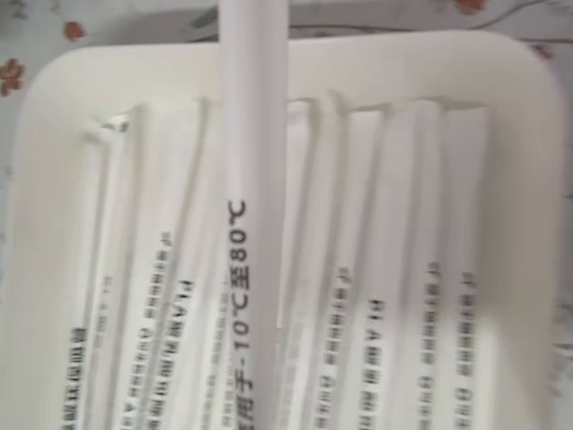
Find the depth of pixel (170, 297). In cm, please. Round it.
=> The depth is 21 centimeters.
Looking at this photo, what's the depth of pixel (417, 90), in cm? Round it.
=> The camera is 21 centimeters from pixel (417, 90).
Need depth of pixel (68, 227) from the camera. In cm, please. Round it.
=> Somewhere near 21 centimeters.
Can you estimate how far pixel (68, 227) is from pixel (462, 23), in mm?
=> Estimated: 176 millimeters.
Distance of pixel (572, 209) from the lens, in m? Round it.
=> I'd estimate 0.19 meters.
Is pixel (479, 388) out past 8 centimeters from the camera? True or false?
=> True.
